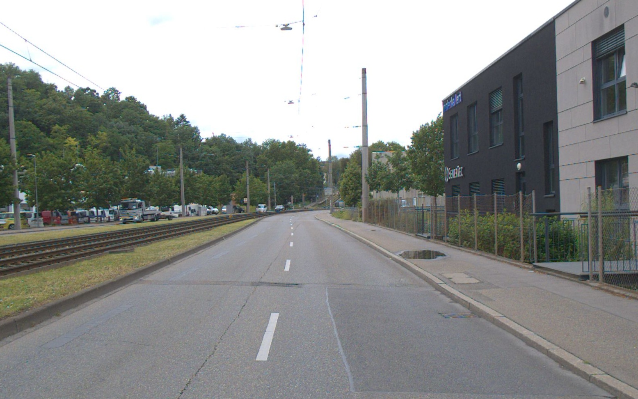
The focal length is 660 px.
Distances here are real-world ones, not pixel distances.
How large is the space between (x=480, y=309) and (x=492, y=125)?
2222cm

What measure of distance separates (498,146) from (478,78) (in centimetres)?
454

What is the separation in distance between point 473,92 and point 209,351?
29142 millimetres

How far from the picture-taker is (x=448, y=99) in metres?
39.4

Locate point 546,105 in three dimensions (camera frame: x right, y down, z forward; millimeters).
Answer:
(8173, -3211, 24050)

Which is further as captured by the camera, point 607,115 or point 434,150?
point 434,150

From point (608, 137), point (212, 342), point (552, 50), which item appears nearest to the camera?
point (212, 342)

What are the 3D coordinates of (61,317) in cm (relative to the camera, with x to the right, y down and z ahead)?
(-353, 155, 899)

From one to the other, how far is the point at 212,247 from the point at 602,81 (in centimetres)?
1405

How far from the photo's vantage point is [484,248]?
68.9 feet

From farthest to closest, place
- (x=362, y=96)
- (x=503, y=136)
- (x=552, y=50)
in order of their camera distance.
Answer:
(x=362, y=96) > (x=503, y=136) > (x=552, y=50)

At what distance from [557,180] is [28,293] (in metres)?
18.1

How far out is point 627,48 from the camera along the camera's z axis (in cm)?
1805

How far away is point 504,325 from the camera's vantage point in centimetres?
871

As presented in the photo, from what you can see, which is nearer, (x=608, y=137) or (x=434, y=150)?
(x=608, y=137)

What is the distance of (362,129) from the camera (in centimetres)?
5674

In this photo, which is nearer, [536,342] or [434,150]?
[536,342]

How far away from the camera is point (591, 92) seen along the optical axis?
20385mm

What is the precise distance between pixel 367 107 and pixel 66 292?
1867 inches

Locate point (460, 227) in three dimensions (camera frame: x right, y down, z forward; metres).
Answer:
(4.52, 0.85, 21.40)

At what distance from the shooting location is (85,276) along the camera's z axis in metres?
13.3

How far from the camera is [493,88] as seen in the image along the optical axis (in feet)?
99.8

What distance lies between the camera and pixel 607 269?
11.3 m
